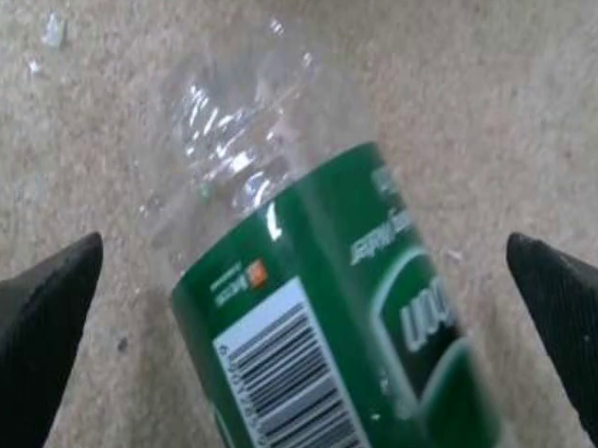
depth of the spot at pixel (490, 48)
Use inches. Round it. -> 8
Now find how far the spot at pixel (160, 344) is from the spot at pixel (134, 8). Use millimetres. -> 100
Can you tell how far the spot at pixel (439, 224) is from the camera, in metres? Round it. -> 0.18
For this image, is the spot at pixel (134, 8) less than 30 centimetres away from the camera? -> Yes
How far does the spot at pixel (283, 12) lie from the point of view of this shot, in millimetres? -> 190
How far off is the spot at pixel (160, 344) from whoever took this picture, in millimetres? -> 149
